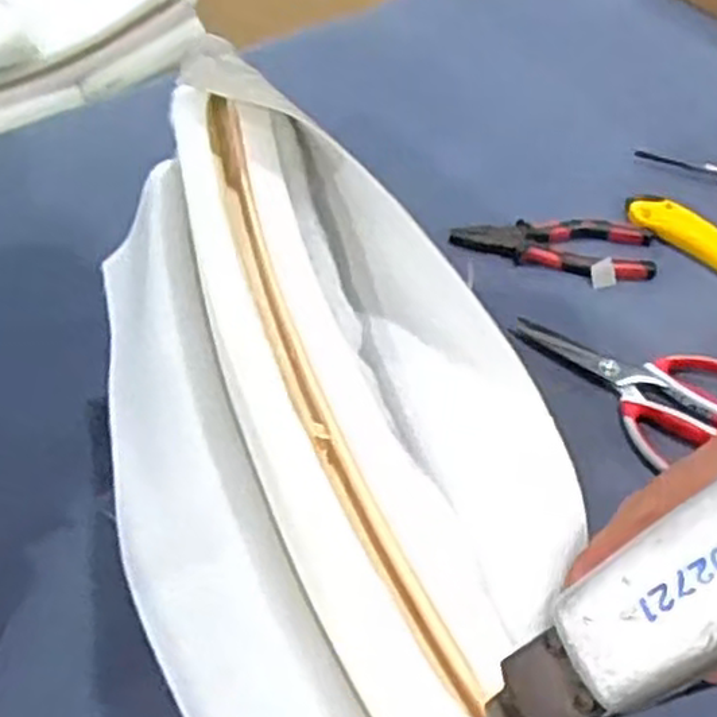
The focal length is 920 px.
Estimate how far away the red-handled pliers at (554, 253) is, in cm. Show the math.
Opposite edges: (449, 235), (648, 245)
True size across the view ≈ 15.4 cm
Apparent size = √((648 − 449)² + (245 − 235)²) = 199 px
Distance from the camera = focal length × true size / apparent size = 920 × 15.4 / 199 = 71.2 cm
